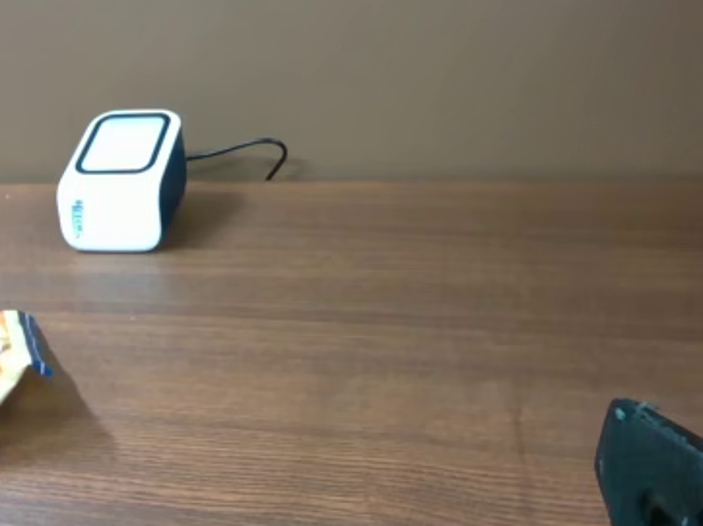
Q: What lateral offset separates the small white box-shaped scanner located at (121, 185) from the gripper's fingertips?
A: Left 0.144 meters.
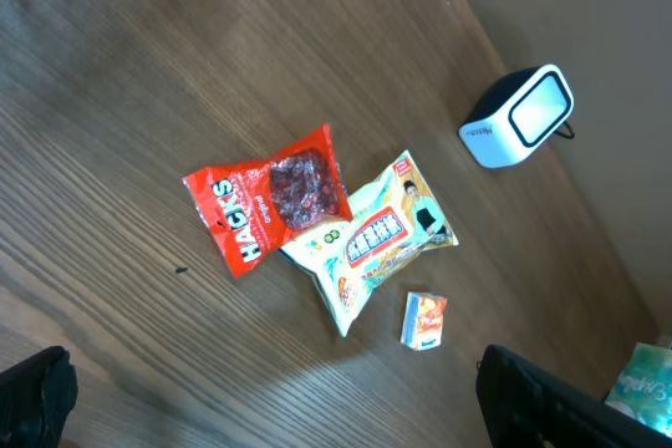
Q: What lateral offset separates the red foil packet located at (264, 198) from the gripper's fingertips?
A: Left 0.013 meters.
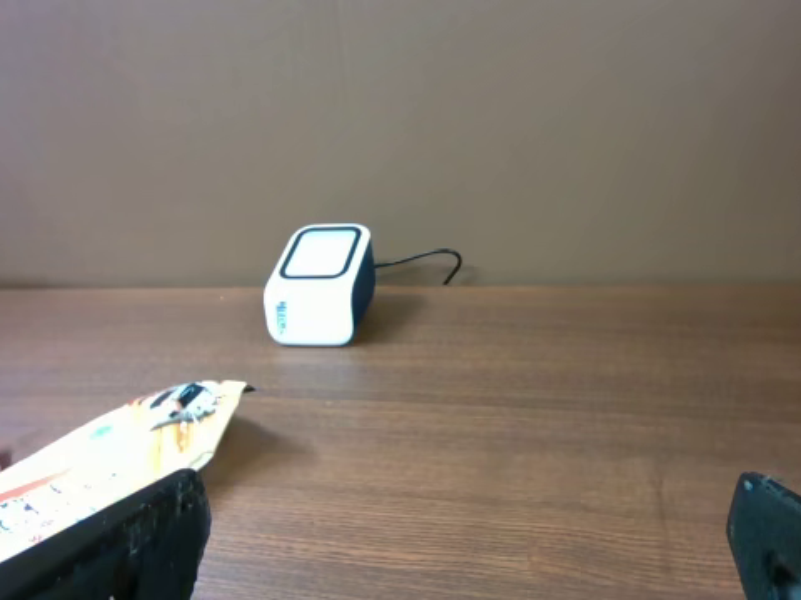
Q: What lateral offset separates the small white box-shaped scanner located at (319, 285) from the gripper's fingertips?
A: Left 0.144 meters.
